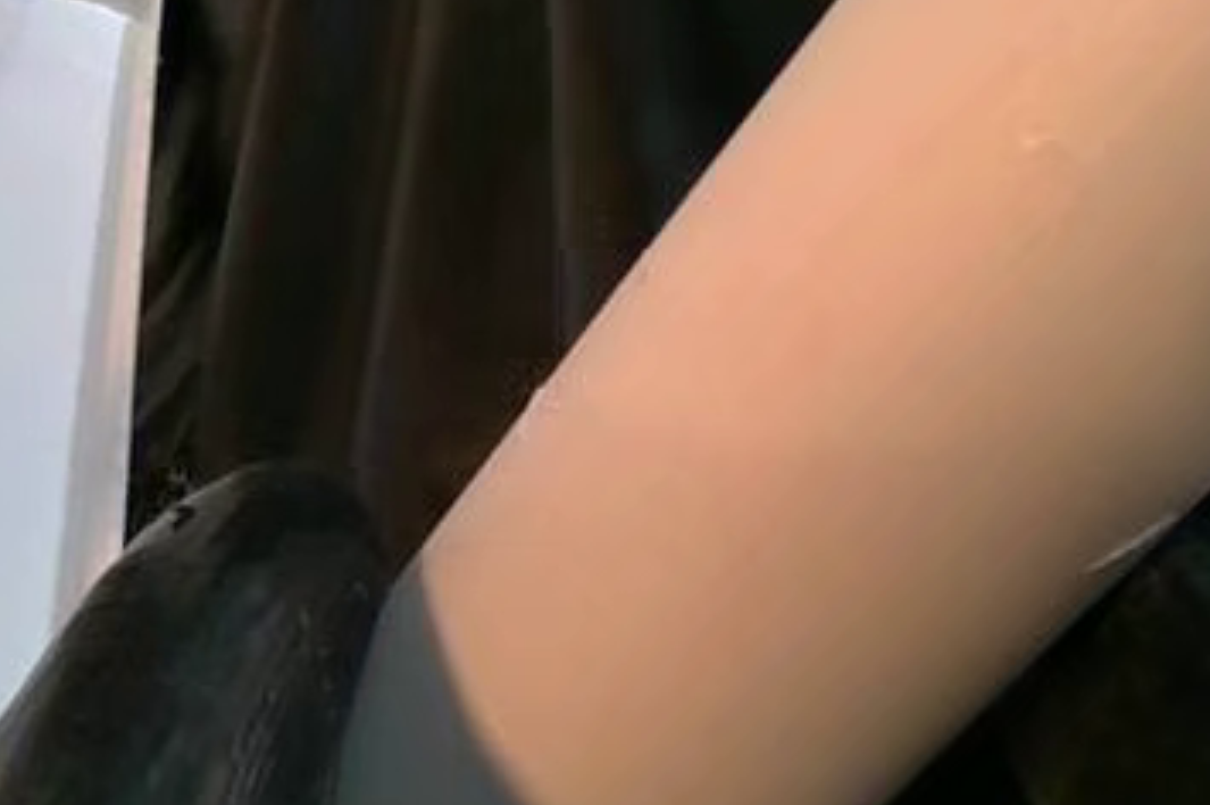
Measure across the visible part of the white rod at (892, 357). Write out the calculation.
Actual span ≈ 3.1 cm
Opposite edges: (709, 174), (1110, 575)
Apparent span = √((1110 - 709)² + (575 - 174)²) = 567 px
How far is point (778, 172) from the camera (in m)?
0.07
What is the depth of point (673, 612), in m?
0.07
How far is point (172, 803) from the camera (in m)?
0.06
